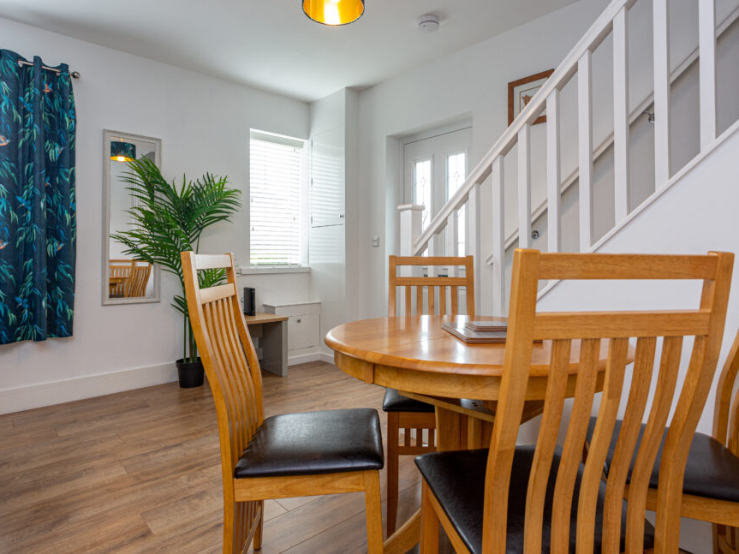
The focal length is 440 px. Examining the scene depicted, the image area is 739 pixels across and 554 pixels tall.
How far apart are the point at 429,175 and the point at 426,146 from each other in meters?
0.27

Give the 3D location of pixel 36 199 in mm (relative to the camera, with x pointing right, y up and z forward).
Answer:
(-2269, 531, 3029)

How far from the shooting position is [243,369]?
4.63 feet

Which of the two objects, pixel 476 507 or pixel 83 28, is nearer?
pixel 476 507

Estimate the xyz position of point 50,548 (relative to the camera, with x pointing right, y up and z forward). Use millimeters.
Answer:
(-1133, -966, 1581)

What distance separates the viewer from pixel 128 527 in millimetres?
1698

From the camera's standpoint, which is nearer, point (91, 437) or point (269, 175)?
point (91, 437)

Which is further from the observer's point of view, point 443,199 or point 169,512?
point 443,199

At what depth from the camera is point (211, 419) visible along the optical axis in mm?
2852

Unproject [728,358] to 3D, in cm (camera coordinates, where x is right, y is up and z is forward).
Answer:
(108, -24, 129)

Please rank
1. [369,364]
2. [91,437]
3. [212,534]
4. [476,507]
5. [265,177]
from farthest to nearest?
[265,177]
[91,437]
[212,534]
[369,364]
[476,507]

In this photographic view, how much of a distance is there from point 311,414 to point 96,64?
3.43m

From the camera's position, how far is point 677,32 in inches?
95.4

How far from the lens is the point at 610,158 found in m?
2.59

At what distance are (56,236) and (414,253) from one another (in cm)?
258

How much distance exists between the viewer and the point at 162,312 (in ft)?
12.4

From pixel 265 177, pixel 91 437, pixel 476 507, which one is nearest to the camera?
pixel 476 507

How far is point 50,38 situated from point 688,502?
440cm

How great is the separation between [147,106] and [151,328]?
1.84 m

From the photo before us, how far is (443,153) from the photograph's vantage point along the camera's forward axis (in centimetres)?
386

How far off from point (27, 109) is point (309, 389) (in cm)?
279

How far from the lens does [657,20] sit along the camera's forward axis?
1605mm

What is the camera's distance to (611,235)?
5.55 feet
